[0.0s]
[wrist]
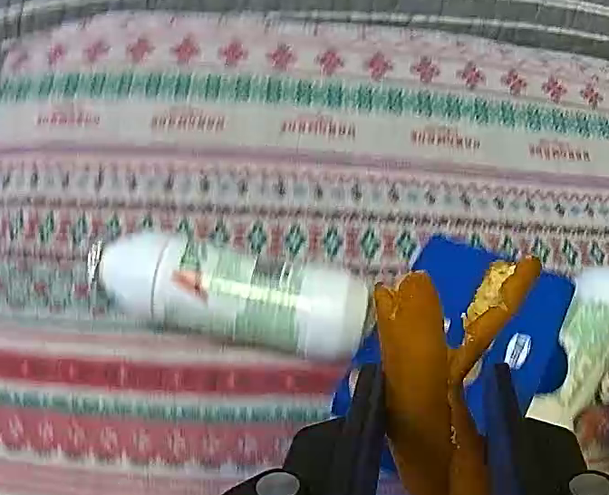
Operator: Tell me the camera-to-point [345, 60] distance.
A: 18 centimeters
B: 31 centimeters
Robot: B
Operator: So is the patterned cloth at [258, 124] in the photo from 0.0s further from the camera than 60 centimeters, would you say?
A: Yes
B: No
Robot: B
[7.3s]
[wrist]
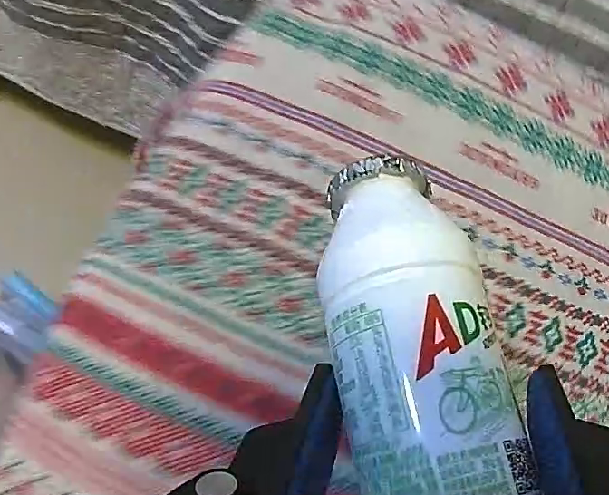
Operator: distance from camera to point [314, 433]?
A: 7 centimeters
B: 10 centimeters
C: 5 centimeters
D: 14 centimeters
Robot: B
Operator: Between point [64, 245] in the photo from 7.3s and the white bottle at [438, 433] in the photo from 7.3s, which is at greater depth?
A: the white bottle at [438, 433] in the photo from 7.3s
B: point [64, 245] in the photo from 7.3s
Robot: B
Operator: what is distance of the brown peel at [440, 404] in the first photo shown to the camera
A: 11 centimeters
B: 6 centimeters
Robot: A
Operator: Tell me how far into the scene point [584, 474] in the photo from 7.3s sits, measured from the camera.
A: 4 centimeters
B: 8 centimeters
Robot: B
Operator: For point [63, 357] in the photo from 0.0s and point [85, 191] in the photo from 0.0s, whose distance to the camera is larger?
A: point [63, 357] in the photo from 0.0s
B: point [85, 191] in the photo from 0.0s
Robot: B
